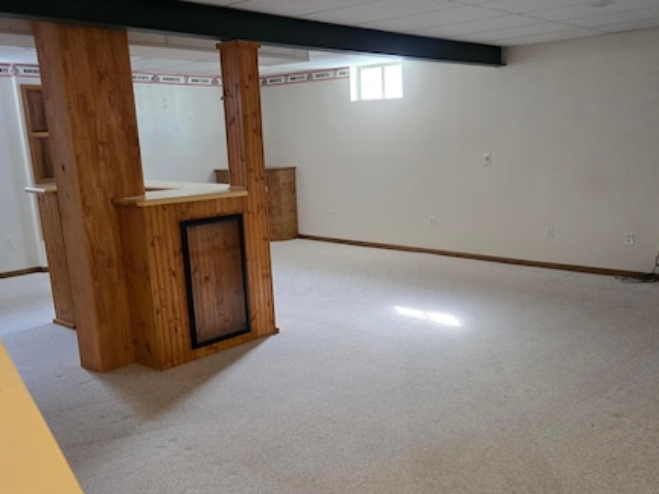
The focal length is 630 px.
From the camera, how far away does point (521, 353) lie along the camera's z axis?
157 inches

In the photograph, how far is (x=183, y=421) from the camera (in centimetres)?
324

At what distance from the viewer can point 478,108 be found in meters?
6.73

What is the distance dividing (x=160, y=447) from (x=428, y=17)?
10.8 feet

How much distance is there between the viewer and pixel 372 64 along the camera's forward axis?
7737 millimetres

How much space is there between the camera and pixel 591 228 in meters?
6.04

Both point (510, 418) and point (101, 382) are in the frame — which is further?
point (101, 382)

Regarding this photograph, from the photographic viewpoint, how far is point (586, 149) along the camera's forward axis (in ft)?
19.5

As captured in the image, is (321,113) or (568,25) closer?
(568,25)

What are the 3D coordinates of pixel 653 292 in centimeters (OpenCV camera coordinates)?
(275, 39, 523)

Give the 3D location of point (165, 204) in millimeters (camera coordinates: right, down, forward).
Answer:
(-1006, -257, 3959)

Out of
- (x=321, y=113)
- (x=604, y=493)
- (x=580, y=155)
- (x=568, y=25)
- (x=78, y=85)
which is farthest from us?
(x=321, y=113)

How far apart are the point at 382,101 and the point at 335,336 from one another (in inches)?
154

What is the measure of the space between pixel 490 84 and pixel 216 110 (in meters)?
4.02

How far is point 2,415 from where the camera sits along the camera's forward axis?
104 cm

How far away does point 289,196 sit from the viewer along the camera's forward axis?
344 inches

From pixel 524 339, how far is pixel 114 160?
114 inches

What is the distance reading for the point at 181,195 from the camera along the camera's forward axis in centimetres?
410

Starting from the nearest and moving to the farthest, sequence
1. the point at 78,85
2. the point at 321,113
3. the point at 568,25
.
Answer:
1. the point at 78,85
2. the point at 568,25
3. the point at 321,113

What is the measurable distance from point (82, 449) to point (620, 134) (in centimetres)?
509

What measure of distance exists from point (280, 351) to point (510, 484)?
204 cm

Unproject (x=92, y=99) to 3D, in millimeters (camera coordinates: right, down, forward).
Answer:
(-1382, -857, 3818)

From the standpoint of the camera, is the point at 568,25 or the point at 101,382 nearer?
the point at 101,382
